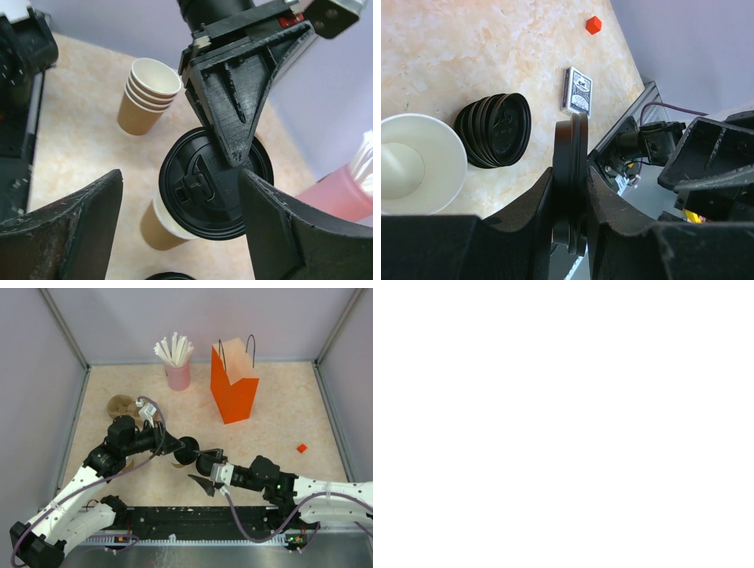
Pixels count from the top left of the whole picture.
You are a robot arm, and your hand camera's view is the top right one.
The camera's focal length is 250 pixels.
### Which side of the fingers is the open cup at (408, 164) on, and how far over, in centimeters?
left 18.5 cm

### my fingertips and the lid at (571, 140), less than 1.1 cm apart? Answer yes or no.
no

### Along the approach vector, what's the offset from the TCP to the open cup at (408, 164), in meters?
0.082 m

